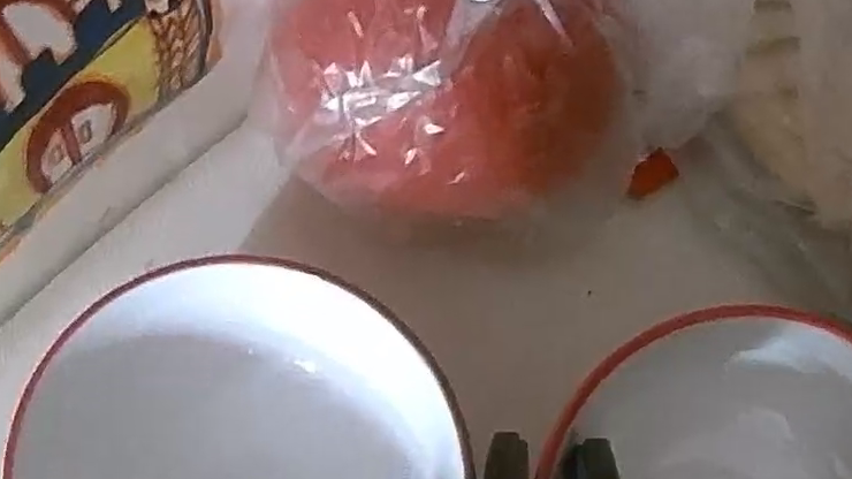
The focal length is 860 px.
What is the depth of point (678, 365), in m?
0.168
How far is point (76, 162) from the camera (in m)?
0.164
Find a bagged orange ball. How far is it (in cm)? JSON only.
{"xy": [449, 31], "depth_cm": 14.4}
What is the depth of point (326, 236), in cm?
19.7
